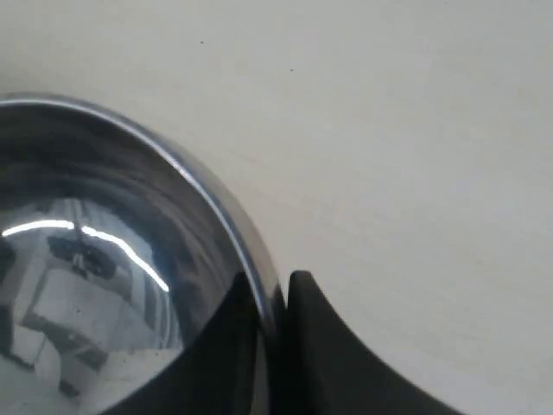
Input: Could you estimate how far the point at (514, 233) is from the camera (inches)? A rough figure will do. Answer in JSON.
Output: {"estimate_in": 7}
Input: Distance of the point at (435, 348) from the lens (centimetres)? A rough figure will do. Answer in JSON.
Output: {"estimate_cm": 17}
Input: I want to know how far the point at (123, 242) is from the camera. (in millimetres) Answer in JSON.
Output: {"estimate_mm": 144}
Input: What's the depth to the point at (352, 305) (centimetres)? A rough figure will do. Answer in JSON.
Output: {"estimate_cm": 18}
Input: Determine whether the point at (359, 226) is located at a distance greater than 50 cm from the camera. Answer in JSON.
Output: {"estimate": false}
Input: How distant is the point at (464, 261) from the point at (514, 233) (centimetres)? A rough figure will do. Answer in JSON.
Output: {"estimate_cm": 2}
